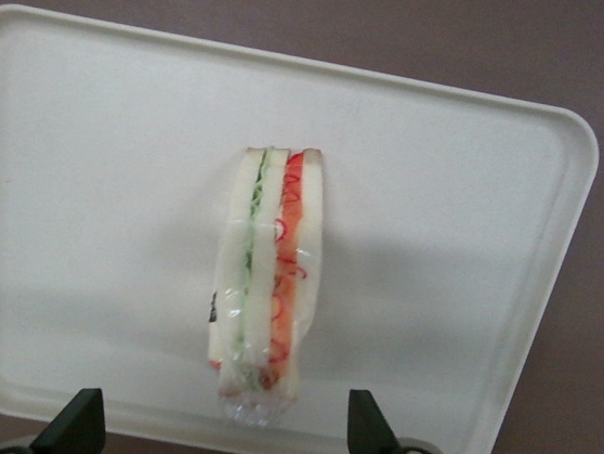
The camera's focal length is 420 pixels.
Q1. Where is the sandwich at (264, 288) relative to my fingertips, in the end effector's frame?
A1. right: 1.4 centimeters, up: 3.5 centimeters, forward: 3.4 centimeters

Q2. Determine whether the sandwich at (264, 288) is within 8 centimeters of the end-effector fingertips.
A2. yes

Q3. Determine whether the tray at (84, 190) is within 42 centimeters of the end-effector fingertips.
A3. yes

